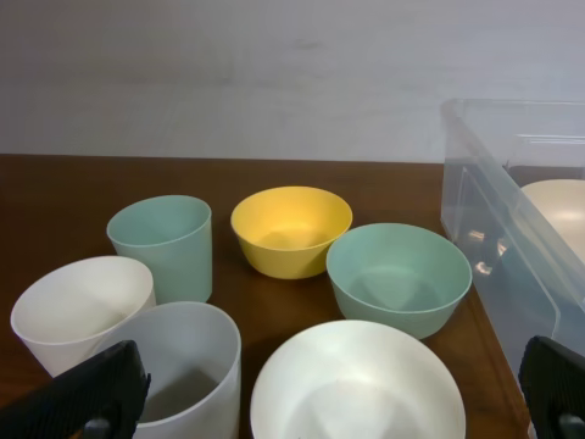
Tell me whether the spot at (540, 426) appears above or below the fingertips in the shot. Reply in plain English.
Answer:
In the shot, the spot at (540, 426) is below the fingertips.
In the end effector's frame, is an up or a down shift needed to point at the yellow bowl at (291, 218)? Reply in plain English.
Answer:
Move down.
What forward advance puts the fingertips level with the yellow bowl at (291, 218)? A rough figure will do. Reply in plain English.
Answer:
33 centimeters.
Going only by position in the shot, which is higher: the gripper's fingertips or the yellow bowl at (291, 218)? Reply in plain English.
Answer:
The yellow bowl at (291, 218) is higher in the shot.
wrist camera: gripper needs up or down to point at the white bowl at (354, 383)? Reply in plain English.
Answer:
Move down in the image.
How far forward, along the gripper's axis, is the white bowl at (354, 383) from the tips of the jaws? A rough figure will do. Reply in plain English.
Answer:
13 centimeters along the approach axis.
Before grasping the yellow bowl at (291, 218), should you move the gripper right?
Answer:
no
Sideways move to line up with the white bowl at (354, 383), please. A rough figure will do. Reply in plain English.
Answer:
Approximately 1 centimeter to the right.
